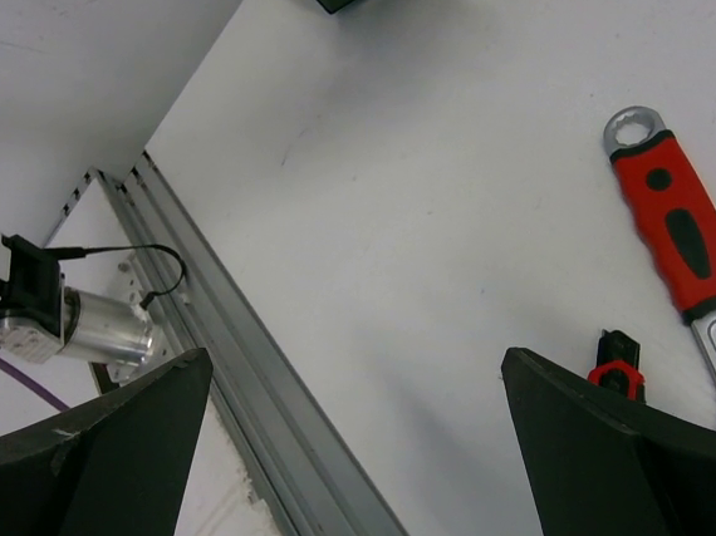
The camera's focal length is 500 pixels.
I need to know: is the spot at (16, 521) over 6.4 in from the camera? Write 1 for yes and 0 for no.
0
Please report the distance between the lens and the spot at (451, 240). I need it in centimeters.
roughly 34.6 cm
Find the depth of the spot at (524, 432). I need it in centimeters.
roughly 13.0 cm
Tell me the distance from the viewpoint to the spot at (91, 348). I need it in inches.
roughly 18.1 in
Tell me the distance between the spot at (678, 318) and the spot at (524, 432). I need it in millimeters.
roughly 174 mm
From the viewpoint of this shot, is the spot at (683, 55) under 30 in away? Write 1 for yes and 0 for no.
1
